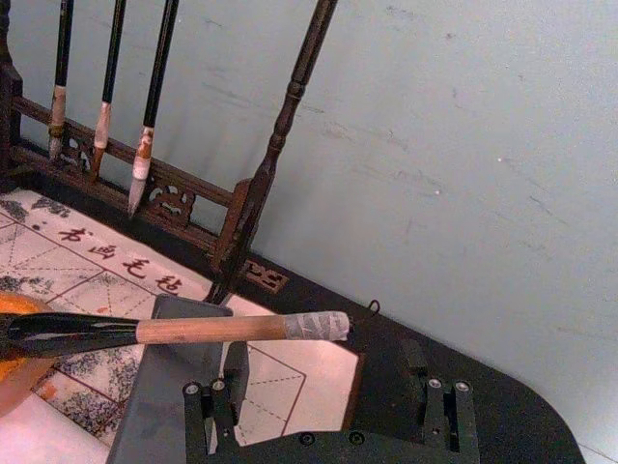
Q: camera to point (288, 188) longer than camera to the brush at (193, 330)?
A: yes
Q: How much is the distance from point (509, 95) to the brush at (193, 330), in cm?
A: ~32.5 cm
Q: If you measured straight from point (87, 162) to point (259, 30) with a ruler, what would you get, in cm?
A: ~20.6 cm
